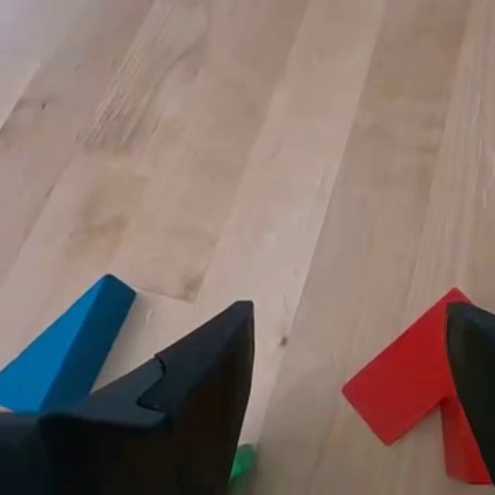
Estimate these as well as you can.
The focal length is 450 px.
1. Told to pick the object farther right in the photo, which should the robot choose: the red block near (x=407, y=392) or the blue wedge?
The red block
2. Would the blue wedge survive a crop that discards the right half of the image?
Yes
